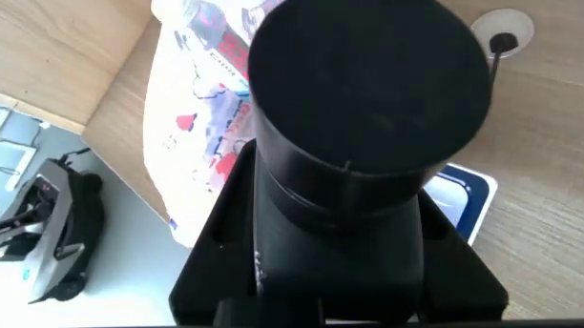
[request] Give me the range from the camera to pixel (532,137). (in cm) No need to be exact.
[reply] 29
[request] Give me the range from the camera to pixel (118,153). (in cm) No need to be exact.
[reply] 53
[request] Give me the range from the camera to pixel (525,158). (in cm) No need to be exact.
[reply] 29
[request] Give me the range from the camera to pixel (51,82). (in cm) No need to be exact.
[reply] 56
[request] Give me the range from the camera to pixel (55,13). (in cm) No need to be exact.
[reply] 52
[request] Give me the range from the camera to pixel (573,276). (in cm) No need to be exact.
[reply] 26
